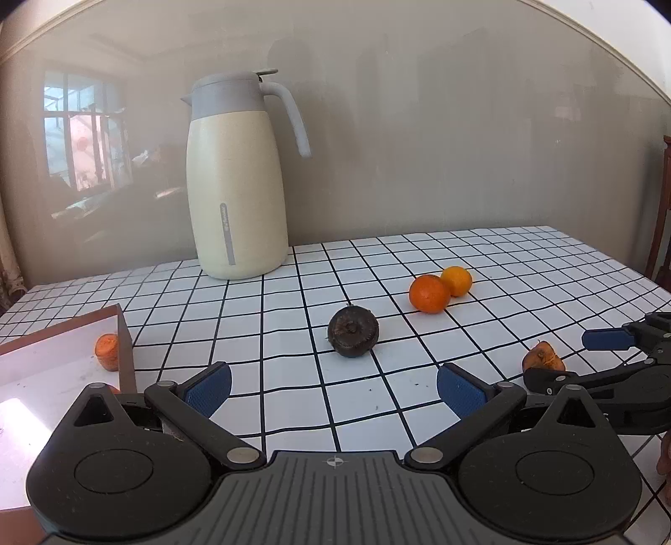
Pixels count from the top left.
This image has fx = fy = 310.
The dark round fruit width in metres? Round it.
Approximately 0.04 m
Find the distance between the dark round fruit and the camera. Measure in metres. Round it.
Approximately 0.26 m
